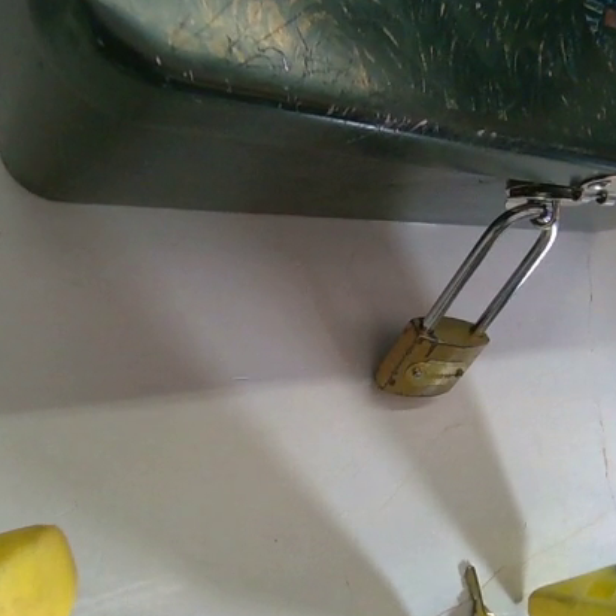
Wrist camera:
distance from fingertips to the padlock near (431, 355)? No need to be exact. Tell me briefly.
approx 4 inches
